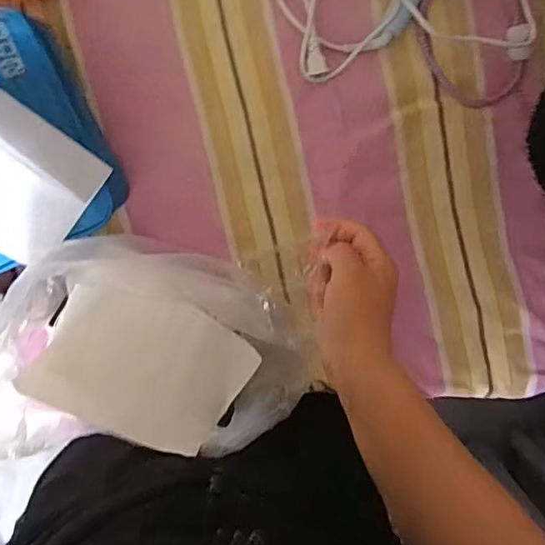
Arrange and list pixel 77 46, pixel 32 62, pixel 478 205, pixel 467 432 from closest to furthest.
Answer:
pixel 32 62 → pixel 77 46 → pixel 478 205 → pixel 467 432

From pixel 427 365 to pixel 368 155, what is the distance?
299 millimetres

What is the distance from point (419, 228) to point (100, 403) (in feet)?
1.49

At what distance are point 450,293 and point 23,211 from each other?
539 mm

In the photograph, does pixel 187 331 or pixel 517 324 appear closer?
pixel 187 331

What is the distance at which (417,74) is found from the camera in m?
0.64

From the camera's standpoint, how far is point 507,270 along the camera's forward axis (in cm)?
70.2

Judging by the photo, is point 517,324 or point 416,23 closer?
point 416,23

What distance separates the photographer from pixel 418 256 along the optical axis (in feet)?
2.27

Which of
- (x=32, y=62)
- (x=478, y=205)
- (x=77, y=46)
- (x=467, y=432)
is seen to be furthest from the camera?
(x=467, y=432)

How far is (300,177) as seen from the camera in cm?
66.9

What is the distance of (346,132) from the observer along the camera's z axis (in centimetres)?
63.9

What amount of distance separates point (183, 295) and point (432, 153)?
36.9cm

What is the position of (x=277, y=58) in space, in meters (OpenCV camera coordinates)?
(0.006, -0.272, 0.621)

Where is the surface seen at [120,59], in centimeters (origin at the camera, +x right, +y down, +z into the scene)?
(-19.5, -27.5, 62.3)

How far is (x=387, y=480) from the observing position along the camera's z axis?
37.2 centimetres

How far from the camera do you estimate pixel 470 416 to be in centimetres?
130.6

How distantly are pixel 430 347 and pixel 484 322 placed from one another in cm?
7.8

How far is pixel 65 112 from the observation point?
559 millimetres

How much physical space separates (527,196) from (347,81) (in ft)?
0.93

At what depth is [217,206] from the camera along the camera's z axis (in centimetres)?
67.9

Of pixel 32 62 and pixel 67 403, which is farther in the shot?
pixel 67 403

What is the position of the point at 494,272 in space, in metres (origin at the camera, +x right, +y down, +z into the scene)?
(0.293, -0.006, 0.700)
